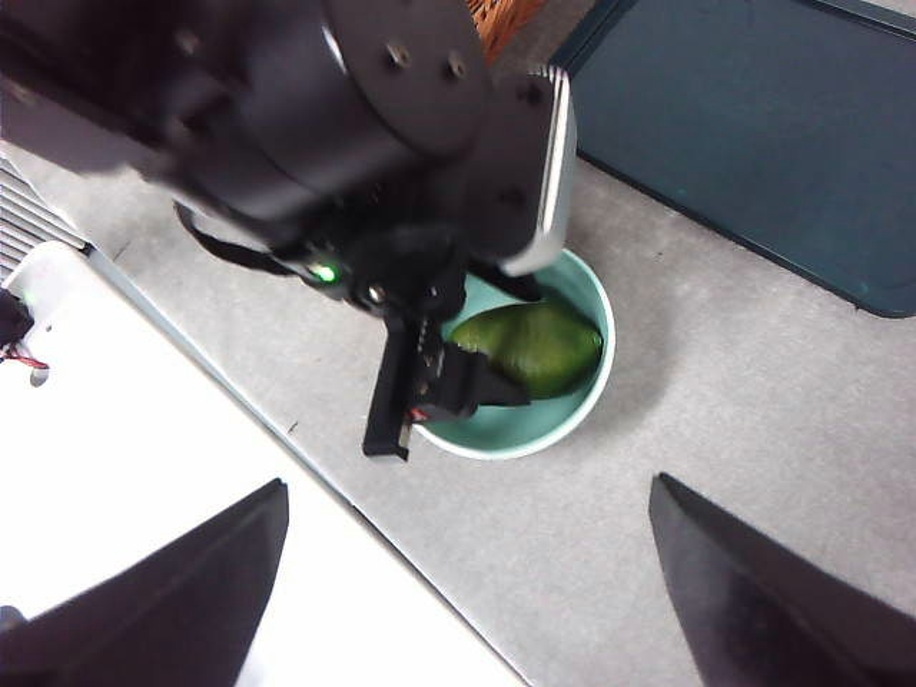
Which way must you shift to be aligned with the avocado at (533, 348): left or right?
right

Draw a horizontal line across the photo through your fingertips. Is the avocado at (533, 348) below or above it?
above

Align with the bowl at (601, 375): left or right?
right

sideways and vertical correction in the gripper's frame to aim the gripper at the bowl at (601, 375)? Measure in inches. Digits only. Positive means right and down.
[2.5, 2.2]

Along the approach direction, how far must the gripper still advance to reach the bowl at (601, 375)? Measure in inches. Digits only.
7.0

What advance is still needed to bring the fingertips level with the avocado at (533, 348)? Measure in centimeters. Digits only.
19.6

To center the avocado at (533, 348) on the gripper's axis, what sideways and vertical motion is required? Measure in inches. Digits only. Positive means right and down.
[1.2, 1.9]

